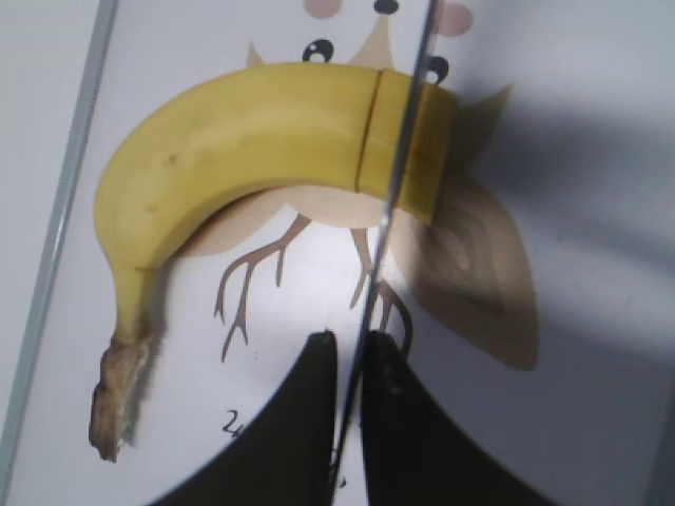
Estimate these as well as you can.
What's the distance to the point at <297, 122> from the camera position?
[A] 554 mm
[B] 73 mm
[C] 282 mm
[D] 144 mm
D
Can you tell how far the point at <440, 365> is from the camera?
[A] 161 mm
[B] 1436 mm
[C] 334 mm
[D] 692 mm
A
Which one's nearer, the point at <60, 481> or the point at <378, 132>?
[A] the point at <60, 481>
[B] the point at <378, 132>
B
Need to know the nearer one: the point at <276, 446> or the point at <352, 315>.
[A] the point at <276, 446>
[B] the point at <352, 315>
A
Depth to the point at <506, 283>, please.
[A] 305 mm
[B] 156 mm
B
